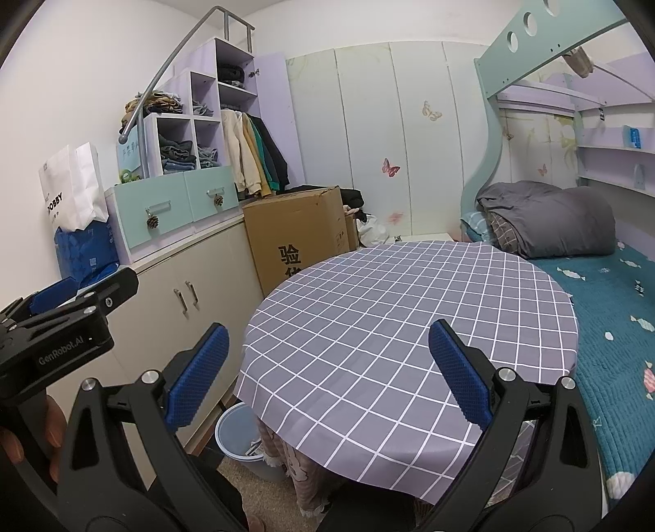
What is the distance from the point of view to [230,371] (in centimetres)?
104.7

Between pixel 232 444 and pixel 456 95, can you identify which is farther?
pixel 456 95

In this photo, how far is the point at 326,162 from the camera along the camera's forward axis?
1724 mm

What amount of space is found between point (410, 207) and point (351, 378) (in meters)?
1.60

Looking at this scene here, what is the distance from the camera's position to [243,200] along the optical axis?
4.605ft

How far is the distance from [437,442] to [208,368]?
197 mm

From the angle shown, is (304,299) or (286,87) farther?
(286,87)

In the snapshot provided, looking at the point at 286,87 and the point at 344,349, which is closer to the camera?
the point at 344,349

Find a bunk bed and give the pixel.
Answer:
[606,294]

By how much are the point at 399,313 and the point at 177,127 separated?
4.205 ft

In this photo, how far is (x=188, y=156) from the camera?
3.264 ft

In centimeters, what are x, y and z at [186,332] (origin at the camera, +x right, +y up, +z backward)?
(-55.0, -30.9, -83.0)

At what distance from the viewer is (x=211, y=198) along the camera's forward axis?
1.13 metres

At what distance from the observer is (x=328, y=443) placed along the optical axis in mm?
181

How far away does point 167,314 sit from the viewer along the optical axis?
75.0 centimetres

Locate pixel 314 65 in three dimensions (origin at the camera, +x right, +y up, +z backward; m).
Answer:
(-0.110, 1.370, -1.480)

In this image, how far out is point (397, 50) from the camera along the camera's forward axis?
1305 millimetres

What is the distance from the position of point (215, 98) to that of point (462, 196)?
171.5 centimetres
